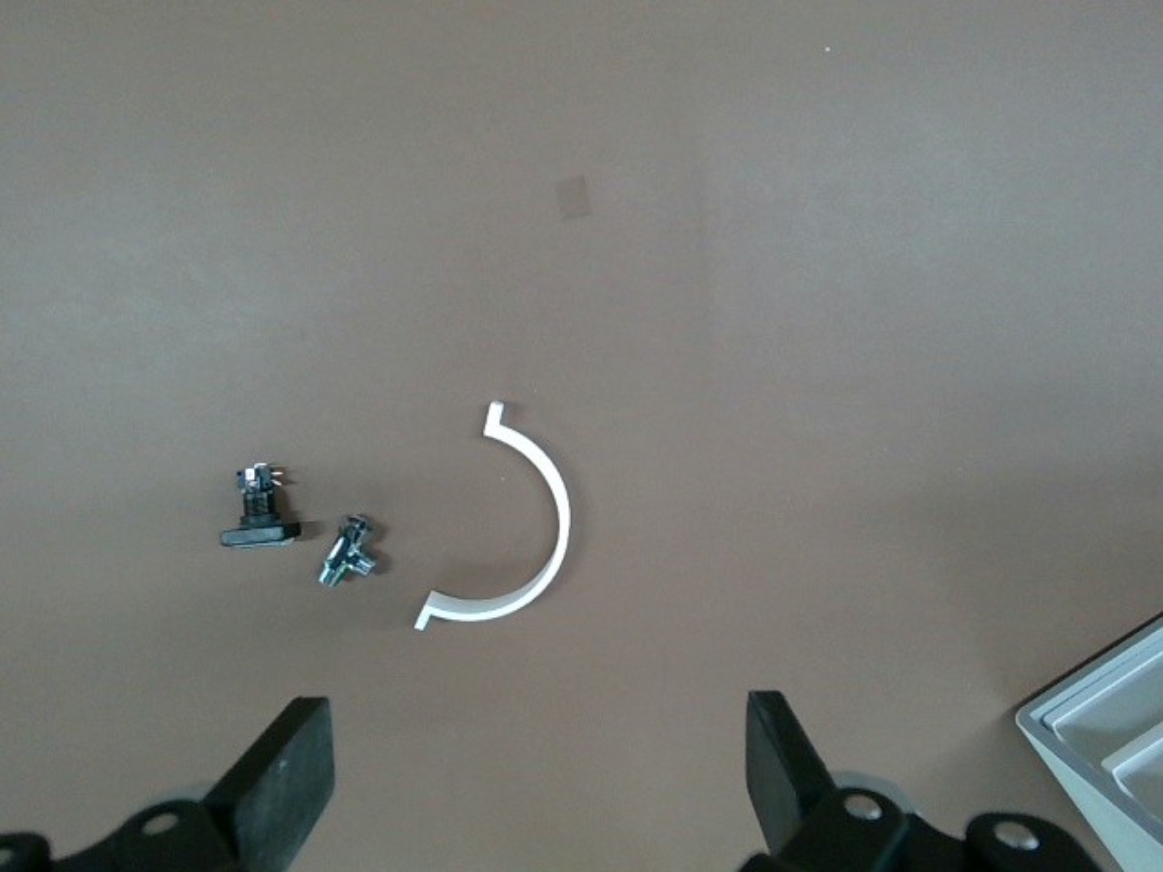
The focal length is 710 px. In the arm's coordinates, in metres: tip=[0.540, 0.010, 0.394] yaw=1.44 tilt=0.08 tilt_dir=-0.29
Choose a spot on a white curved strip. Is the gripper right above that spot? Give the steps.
White curved strip: pixel (446, 607)
Where the gripper would land: (580, 437)
Error right in the image ≈ -0.112 m
Error up in the image ≈ -0.137 m
Image right, in the arm's axes = (cos(yaw), sin(yaw)) = (cos(1.44), sin(1.44)) = (0.130, 0.991)
Image up, in the arm's axes = (-sin(yaw), cos(yaw)) = (-0.991, 0.130)
Move = error right × image right + error up × image up = -0.112 × (0.130, 0.991) + (-0.137) × (-0.991, 0.130) = (0.121, -0.129) m
Target = tip + move = (0.540, 0.010) + (0.121, -0.129) = (0.661, -0.119) m
Distance to move = √(0.121² + (-0.129)²) = 0.177 m
Lined up (within 0.02 m)? 0.177 ≥ 0.02, so no
